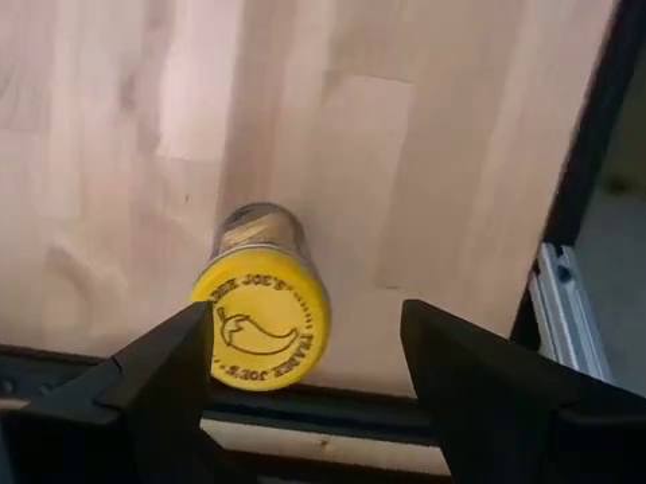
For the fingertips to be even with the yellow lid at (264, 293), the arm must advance 31 millimetres.
